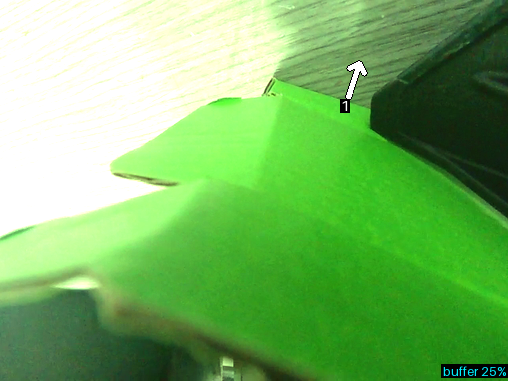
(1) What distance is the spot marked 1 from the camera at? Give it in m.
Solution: 0.118 m.
